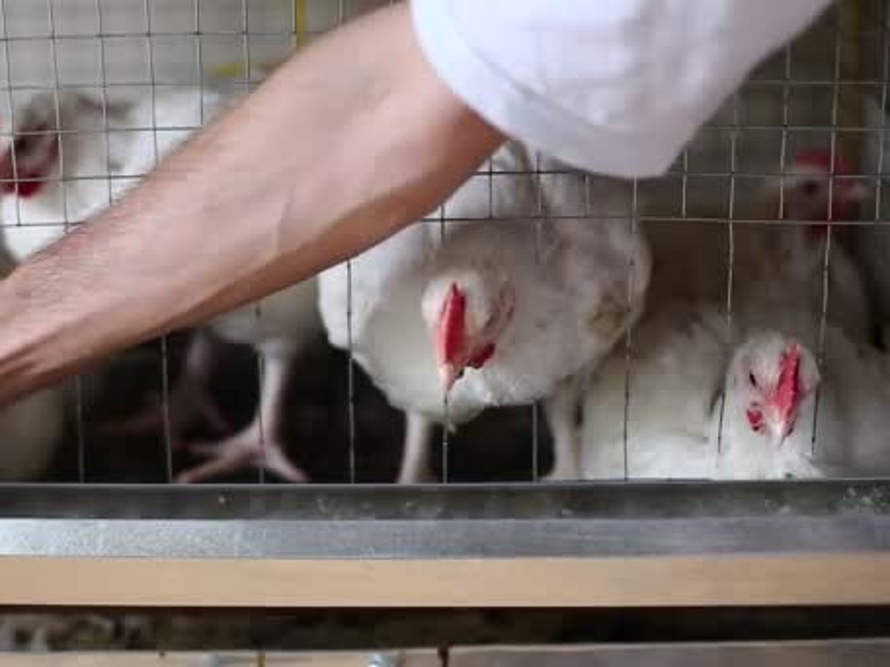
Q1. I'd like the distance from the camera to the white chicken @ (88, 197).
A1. 1.30 metres or so.

